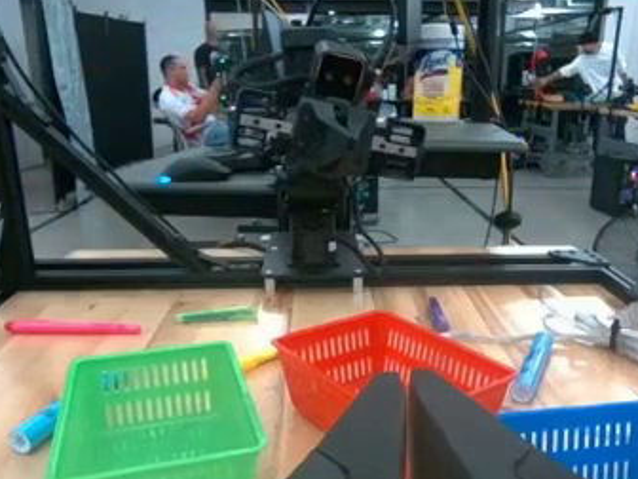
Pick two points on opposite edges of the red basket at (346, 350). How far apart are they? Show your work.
Actual size ~ 14.5 cm
Edges: (287, 378), (483, 356)
Apparent size = sqrt((483 - 287)**2 + (378 - 356)**2) = 197 px
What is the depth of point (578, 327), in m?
0.620
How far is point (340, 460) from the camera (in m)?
0.070
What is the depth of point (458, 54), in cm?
138.2
